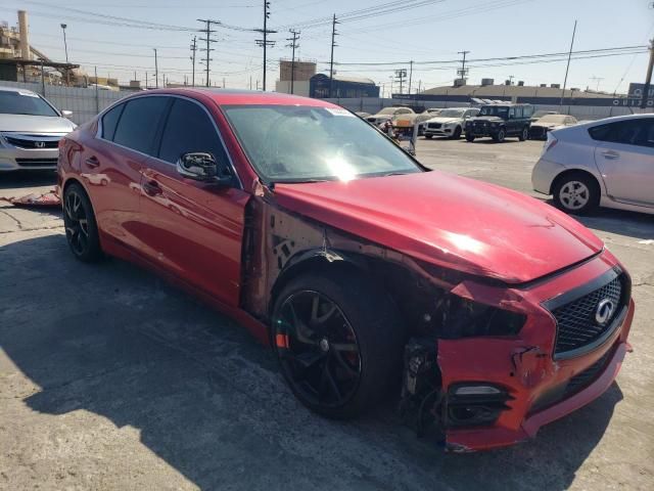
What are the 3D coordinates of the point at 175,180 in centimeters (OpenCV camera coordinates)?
(-99, -42, 335)

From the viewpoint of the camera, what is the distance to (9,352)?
10.4 feet

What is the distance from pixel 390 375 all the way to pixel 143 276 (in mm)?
2923

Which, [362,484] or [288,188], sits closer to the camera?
[362,484]

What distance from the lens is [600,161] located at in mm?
7348

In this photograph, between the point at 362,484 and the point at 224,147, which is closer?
the point at 362,484

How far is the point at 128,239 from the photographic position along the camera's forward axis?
3980mm

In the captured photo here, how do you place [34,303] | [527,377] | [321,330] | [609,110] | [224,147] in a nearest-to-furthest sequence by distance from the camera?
[527,377], [321,330], [224,147], [34,303], [609,110]

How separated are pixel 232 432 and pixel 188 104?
2.25 m

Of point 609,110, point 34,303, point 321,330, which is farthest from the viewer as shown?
point 609,110

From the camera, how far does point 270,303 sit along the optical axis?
9.15 ft

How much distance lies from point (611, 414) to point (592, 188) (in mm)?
5629

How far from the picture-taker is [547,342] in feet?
6.66

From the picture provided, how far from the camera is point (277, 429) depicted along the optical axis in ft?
8.31

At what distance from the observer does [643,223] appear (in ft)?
24.6

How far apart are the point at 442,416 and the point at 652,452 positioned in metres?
1.17

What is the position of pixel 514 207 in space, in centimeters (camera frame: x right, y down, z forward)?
(111, -23, 303)

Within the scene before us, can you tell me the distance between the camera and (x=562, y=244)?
257 cm

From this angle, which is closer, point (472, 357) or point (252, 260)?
point (472, 357)

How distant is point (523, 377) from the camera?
2025mm

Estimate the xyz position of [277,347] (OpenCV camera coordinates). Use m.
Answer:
(-0.27, 0.55, 2.78)

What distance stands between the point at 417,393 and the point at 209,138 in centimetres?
204

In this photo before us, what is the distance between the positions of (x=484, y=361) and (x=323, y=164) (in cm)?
170
